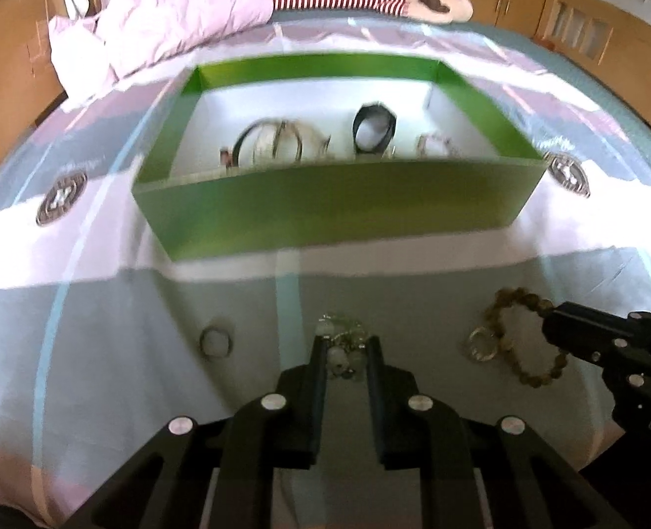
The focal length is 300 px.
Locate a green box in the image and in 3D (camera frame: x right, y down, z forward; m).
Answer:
(334, 215), at (0.006, -0.030, 0.184)

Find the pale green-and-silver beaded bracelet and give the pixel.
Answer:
(343, 344)

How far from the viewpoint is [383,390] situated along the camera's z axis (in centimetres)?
8.4

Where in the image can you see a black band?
(373, 128)

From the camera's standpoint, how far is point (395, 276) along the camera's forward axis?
0.646ft

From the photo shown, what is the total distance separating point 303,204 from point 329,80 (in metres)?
0.202

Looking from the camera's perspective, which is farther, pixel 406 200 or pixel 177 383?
pixel 406 200

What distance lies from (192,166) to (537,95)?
0.628 meters

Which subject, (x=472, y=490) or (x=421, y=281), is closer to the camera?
(x=472, y=490)

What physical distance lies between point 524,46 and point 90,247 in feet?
4.753

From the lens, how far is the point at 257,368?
0.530 ft

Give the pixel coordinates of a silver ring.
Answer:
[482,344]

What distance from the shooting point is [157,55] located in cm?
43.9

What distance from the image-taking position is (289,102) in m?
0.302

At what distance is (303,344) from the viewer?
17.1cm

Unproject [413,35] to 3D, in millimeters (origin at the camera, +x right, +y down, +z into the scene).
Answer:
(205, -562, 565)

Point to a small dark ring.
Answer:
(215, 342)

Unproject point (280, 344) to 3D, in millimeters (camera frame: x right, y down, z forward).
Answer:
(-26, 46, 170)

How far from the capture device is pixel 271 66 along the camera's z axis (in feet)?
0.869

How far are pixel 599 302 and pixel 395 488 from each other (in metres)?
0.229

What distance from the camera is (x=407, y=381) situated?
3.43 inches

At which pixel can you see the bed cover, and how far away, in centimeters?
[122, 349], 15.9 centimeters
